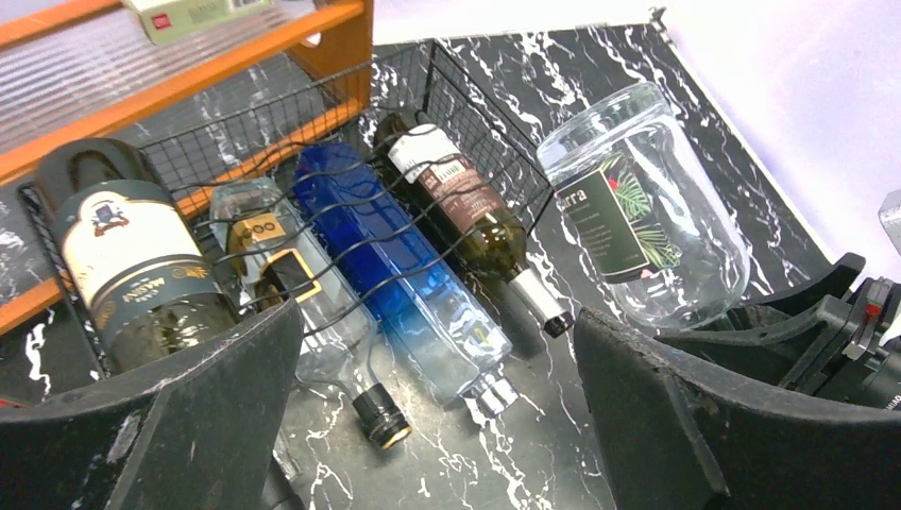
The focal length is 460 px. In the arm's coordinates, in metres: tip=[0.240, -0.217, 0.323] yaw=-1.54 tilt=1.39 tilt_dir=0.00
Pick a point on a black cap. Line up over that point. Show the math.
Black cap: pixel (386, 427)
Spot straight below the gripper: (385, 433)
Error right in the picture ≈ 0.001 m
Error up in the picture ≈ 0.004 m
Picture right, in the arm's axes = (cos(yaw), sin(yaw)) = (cos(-1.54), sin(-1.54)) = (0.031, -1.000)
Picture up, in the arm's axes = (-sin(yaw), cos(yaw)) = (1.000, 0.031)
Move = error right × picture right + error up × picture up = 0.001 × (0.031, -1.000) + 0.004 × (1.000, 0.031) = (0.004, -0.001) m
Goal = tip + move = (0.240, -0.217) + (0.004, -0.001) = (0.244, -0.218) m
Length of the move = √(0.004² + (-0.001)²) = 0.004 m
Lined up before moving (within 0.02 m)? 0.004 < 0.02, so yes
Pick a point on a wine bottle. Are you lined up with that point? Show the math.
Wine bottle: pixel (436, 175)
Spot straight below the gripper: (385, 433)
Error right in the picture ≈ 0.036 m
Error up in the picture ≈ 0.244 m
Picture right, in the arm's axes = (cos(yaw), sin(yaw)) = (cos(-1.54), sin(-1.54)) = (0.031, -1.000)
Picture up, in the arm's axes = (-sin(yaw), cos(yaw)) = (1.000, 0.031)
Move = error right × picture right + error up × picture up = 0.036 × (0.031, -1.000) + 0.244 × (1.000, 0.031) = (0.245, -0.028) m
Goal = tip + move = (0.240, -0.217) + (0.245, -0.028) = (0.485, -0.245) m
Length of the move = √(0.245² + (-0.028)²) = 0.247 m
Lined up (within 0.02 m)? 0.247 ≥ 0.02, so no
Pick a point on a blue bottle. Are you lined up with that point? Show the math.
Blue bottle: pixel (439, 324)
Spot straight below the gripper: (385, 433)
Error right in the picture ≈ 0.040 m
Error up in the picture ≈ 0.087 m
Picture right, in the arm's axes = (cos(yaw), sin(yaw)) = (cos(-1.54), sin(-1.54)) = (0.031, -1.000)
Picture up, in the arm's axes = (-sin(yaw), cos(yaw)) = (1.000, 0.031)
Move = error right × picture right + error up × picture up = 0.040 × (0.031, -1.000) + 0.087 × (1.000, 0.031) = (0.088, -0.037) m
Goal = tip + move = (0.240, -0.217) + (0.088, -0.037) = (0.328, -0.254) m
Length of the move = √(0.088² + (-0.037)²) = 0.095 m
Lined up (within 0.02 m)? 0.095 ≥ 0.02, so no
